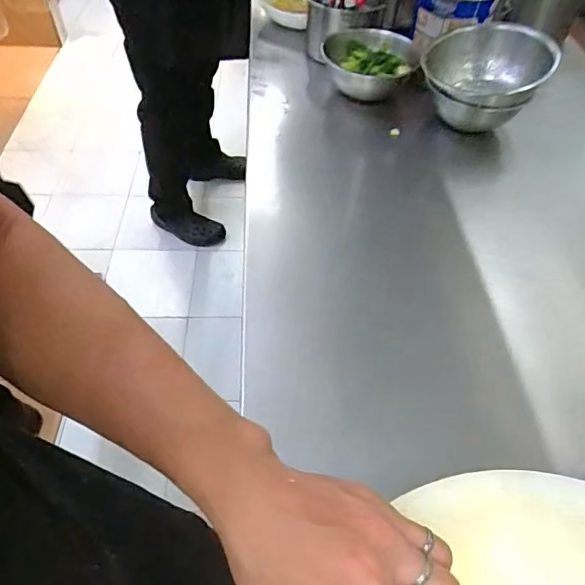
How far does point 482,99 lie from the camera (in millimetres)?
725

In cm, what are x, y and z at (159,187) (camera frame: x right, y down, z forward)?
(-51.6, -40.7, 190.3)

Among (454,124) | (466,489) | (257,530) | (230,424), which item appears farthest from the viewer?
(454,124)

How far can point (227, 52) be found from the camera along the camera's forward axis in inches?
65.53

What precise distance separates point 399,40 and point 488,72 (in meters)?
0.168

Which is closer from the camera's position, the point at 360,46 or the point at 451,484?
the point at 451,484

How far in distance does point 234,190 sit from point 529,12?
126.4 centimetres

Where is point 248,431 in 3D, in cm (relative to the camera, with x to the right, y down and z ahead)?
(-2.6, 8.4, 29.6)

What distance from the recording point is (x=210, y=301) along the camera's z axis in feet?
5.698

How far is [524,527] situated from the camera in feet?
1.094

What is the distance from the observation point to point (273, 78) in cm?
92.4

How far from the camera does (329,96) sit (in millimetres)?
875

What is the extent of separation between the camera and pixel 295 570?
246 millimetres

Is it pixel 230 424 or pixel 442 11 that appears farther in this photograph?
pixel 442 11

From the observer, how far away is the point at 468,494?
13.54 inches

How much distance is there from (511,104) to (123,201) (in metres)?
1.578

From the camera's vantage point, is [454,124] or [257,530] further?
[454,124]

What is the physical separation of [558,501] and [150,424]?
280 mm

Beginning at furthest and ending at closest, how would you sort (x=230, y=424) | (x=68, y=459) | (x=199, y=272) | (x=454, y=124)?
(x=199, y=272) → (x=454, y=124) → (x=68, y=459) → (x=230, y=424)

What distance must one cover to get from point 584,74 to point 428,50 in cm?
61.4

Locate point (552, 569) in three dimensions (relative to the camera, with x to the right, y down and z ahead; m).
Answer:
(0.170, 0.181, 0.321)

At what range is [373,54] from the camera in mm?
889

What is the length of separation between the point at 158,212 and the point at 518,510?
1.761 m
